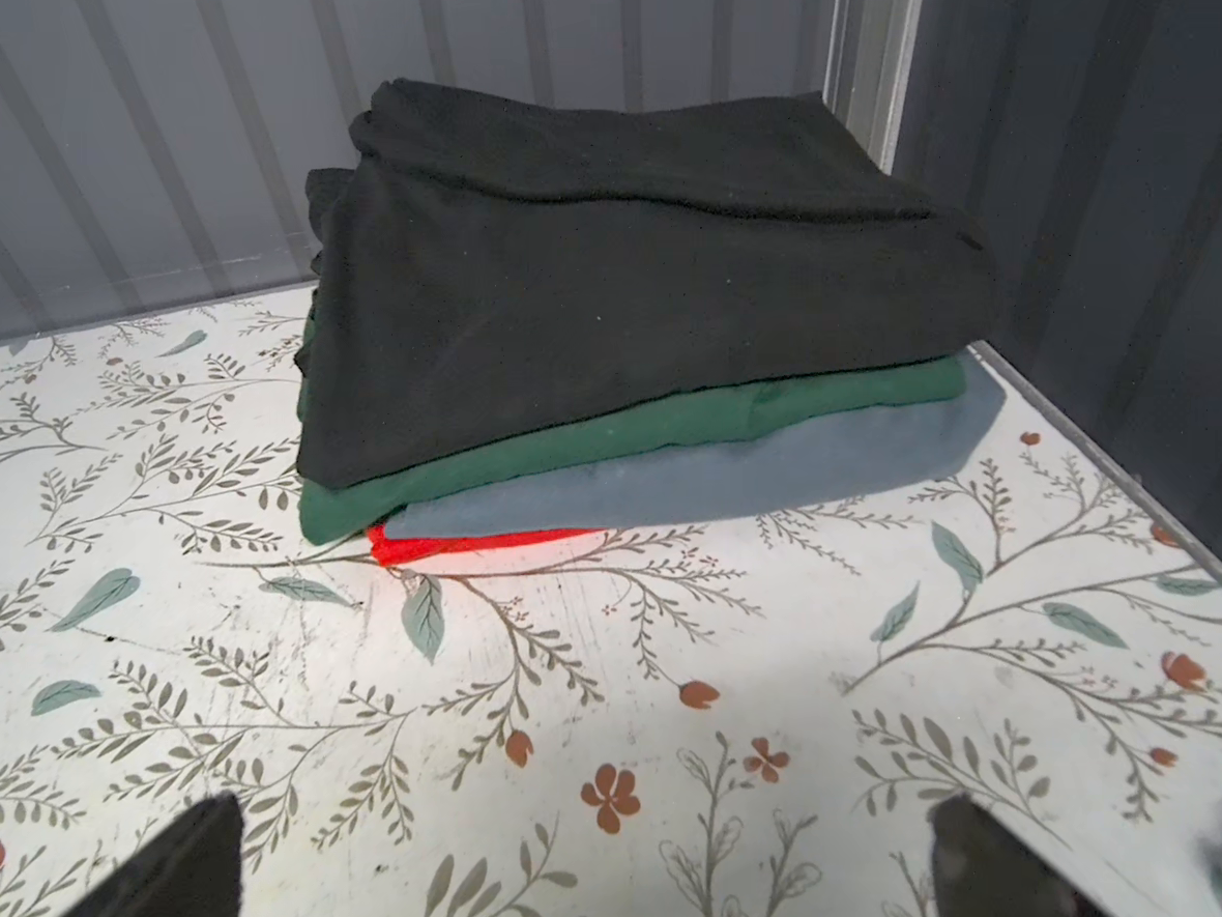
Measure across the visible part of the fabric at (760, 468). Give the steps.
Real size ≈ 17.6 cm
Edge pixels: (507, 532), (999, 409)
Apparent size = √((999 - 507)² + (532 - 409)²) = 507 px
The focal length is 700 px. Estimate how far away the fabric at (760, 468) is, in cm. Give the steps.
Distance from the camera = focal length · real size / apparent size = 700 · 17.6 / 507 = 24.3 cm
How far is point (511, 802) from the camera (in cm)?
20.0
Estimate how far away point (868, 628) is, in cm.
22.8
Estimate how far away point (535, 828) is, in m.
0.194
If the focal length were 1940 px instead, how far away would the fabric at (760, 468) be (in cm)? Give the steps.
Distance from the camera = focal length · real size / apparent size = 1940 · 17.6 / 507 = 67.3 cm
